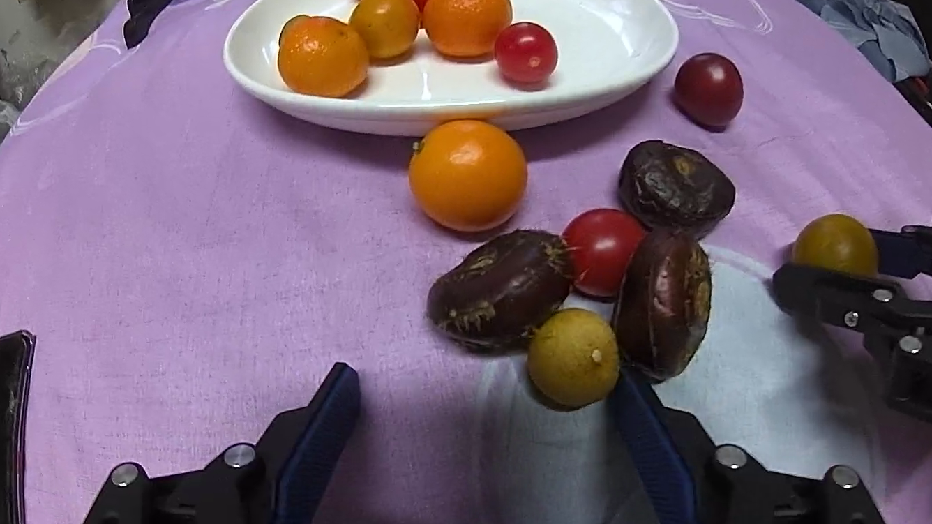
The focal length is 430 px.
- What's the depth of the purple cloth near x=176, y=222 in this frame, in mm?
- Close to 148mm.
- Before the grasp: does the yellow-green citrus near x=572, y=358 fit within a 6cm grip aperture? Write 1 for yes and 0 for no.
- 1
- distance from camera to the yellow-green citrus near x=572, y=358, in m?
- Around 0.10m.
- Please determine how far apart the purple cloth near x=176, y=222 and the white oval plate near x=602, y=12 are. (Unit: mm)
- The distance is about 278mm.
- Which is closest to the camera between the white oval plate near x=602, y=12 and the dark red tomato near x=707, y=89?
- The dark red tomato is closer.
